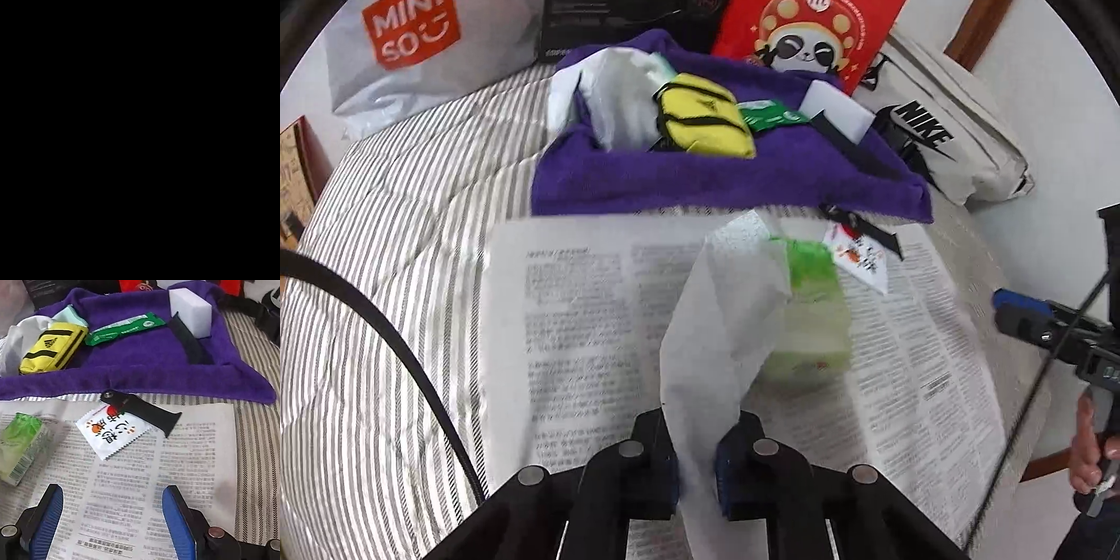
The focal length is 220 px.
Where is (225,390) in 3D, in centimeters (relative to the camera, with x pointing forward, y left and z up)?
(22.2, -9.3, 3.3)

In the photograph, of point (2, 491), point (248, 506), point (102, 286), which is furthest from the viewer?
point (102, 286)

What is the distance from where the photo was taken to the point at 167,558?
145 millimetres

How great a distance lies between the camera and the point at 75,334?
0.286 m

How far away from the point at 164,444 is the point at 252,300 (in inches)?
12.53

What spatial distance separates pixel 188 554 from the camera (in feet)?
0.232

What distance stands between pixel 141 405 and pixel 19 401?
0.177 m

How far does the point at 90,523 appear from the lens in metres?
0.170

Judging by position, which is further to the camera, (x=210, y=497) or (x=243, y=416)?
(x=243, y=416)

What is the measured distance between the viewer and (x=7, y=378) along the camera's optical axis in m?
0.256

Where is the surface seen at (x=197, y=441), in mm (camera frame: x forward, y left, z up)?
(202, -56, -20)

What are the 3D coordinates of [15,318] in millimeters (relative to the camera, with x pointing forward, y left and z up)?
(406, 279, 243)

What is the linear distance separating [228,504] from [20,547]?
0.520 feet

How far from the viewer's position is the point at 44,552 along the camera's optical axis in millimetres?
71

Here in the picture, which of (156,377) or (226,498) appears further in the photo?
(156,377)

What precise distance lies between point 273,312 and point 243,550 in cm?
33.8

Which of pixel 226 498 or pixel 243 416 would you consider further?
pixel 243 416

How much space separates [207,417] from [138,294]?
25.9cm

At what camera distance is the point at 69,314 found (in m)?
0.344

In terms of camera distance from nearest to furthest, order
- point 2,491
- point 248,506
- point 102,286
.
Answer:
point 248,506
point 2,491
point 102,286

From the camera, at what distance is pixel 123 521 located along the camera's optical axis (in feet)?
0.554

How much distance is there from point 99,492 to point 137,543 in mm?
58

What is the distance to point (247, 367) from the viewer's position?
0.205 m
